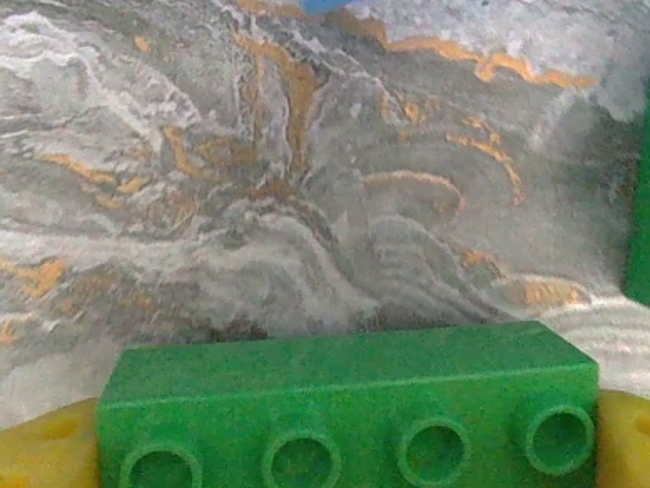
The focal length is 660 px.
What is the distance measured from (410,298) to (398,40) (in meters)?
0.04

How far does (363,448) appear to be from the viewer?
82mm

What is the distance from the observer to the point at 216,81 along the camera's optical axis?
0.333 ft

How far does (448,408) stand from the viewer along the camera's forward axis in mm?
82

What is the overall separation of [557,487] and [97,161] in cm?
8.0

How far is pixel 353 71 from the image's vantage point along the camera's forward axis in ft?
0.34

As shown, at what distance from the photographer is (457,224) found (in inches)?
4.25

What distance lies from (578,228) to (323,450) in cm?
5.8

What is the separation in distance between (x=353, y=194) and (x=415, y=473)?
0.146 ft

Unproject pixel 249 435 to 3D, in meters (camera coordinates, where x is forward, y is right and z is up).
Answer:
(0.081, -0.009, -0.023)

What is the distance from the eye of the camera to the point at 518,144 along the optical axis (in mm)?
106

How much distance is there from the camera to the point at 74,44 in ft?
0.33

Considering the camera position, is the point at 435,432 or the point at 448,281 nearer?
the point at 435,432

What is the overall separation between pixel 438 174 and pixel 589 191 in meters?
0.03

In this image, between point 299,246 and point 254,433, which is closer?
point 254,433

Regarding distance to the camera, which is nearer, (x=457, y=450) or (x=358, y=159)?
(x=457, y=450)

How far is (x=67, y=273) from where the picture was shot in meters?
0.10

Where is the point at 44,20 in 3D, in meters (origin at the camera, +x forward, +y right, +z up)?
(0.098, -0.043, 0.034)

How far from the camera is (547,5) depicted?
0.10 meters

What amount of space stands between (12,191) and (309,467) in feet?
0.20

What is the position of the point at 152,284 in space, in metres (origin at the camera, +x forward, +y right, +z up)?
(0.106, -0.027, -0.006)
